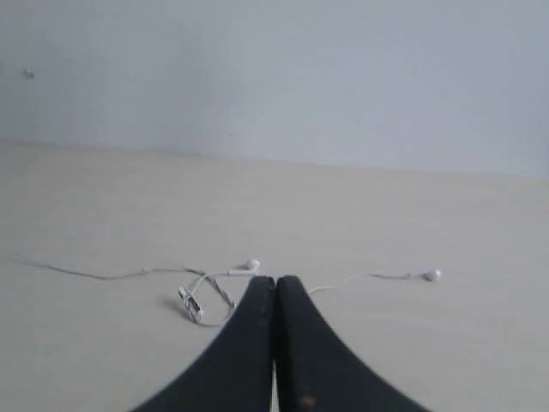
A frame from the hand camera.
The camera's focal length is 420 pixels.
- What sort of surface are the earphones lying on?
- A plain, flat beige surface.
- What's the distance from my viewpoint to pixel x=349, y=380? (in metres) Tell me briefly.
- Maybe 0.069 meters.
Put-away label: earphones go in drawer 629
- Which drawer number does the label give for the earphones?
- Drawer 629.
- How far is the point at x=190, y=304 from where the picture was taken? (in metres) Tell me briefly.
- Depth: 0.405 meters.
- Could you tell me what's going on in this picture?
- A pair of white wired earphones lies loosely spread out, with the cable looped in the middle and one earbud off to the right. A dark gripper shape points in from the bottom edge. There is little else around, apart from a pale, plain backdrop.
